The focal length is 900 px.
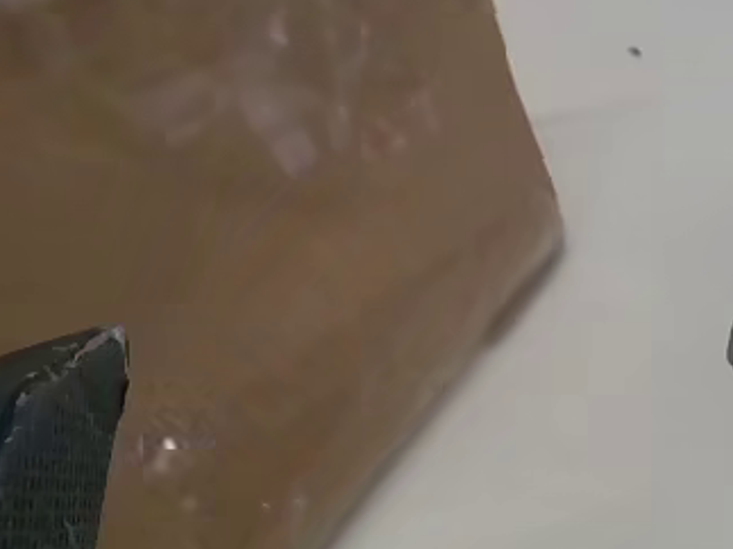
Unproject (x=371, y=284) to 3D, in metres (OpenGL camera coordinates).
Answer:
(0.001, -0.003, -0.228)

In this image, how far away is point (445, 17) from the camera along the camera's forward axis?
25.6 centimetres

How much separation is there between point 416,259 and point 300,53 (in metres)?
0.063

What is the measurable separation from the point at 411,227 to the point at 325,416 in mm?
60

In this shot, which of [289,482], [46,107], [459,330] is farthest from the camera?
[459,330]

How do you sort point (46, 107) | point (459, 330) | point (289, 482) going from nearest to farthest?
point (46, 107) < point (289, 482) < point (459, 330)

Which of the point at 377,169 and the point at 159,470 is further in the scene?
the point at 377,169

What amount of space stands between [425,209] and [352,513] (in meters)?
0.084

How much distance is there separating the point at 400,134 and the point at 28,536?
0.184 meters

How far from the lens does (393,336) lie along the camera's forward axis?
0.761 feet

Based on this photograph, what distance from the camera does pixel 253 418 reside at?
0.197 meters

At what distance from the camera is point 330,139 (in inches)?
8.80

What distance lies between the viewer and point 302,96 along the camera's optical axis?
0.710ft

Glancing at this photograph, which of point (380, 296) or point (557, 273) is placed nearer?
point (380, 296)

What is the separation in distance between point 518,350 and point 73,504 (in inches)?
7.87

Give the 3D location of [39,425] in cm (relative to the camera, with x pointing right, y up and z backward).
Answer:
(-2.8, -1.3, -7.7)

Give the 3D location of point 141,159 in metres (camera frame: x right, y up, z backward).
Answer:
(-0.045, 0.023, -0.181)

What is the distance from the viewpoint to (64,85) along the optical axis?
0.167 meters

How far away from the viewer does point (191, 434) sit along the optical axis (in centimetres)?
18.5

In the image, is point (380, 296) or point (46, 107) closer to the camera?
point (46, 107)

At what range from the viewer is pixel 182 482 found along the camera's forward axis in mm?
182

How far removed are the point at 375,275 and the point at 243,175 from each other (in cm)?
4.7

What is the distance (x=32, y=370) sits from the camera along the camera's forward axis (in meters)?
0.083
